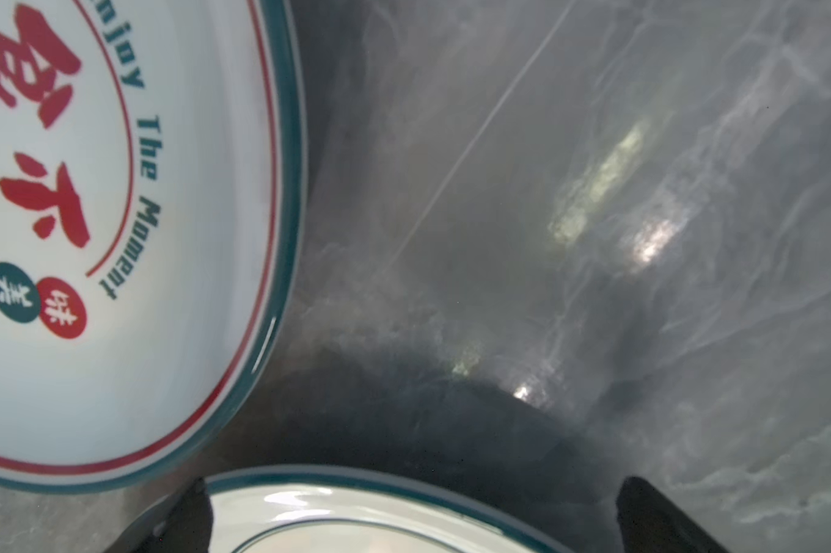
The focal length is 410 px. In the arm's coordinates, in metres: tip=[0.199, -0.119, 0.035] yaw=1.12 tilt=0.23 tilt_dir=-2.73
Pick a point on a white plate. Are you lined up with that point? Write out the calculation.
White plate: at (63, 302)
Going straight down, the gripper lands at: (435, 417)
Offset right in the image ~ -0.117 m
Offset up in the image ~ 0.028 m
Image right, in the arm's axes = (cos(yaw), sin(yaw)) = (cos(1.12), sin(1.12)) = (0.436, 0.900)
Image up, in the arm's axes = (-sin(yaw), cos(yaw)) = (-0.900, 0.436)
Move = offset right * image right + offset up * image up = -0.117 * (0.436, 0.900) + 0.028 * (-0.900, 0.436) = (-0.076, -0.093) m
Goal = tip + move = (0.199, -0.119) + (-0.076, -0.093) = (0.123, -0.212) m
Distance to move = sqrt((-0.076)**2 + (-0.093)**2) = 0.120 m
Lined up (within 0.02 m)? 0.120 >= 0.02, so no
